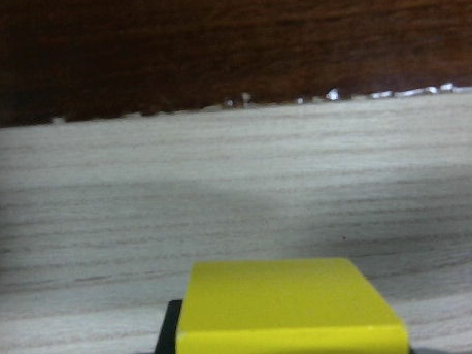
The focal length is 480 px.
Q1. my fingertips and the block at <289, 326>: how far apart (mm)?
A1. 57 millimeters.

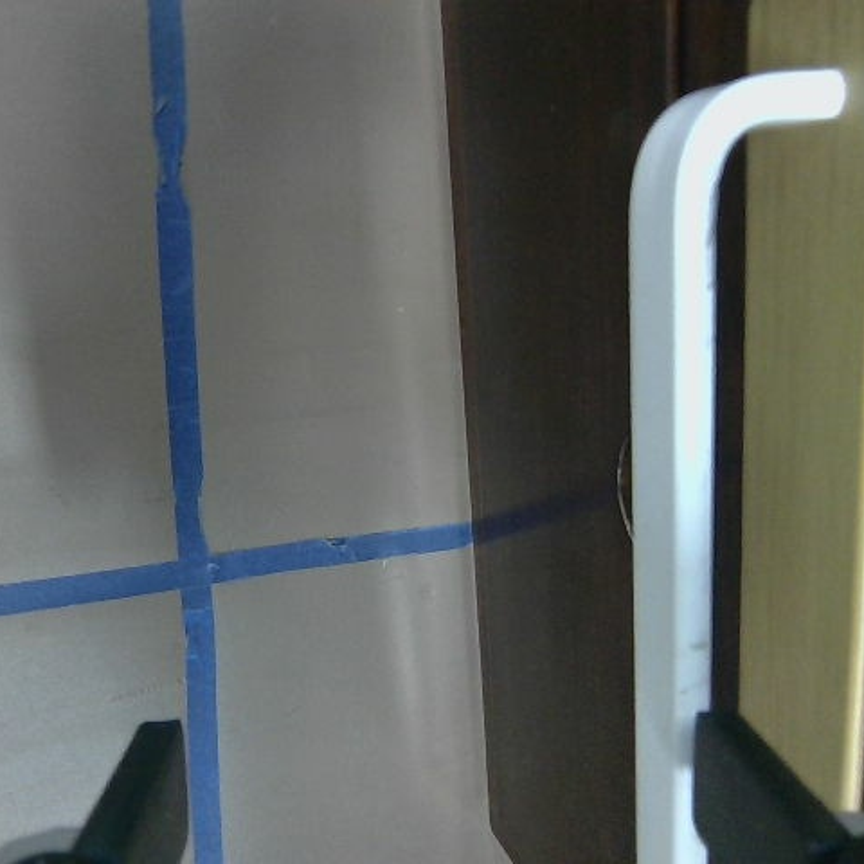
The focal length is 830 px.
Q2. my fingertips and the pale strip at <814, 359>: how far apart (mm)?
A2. 101 millimeters.

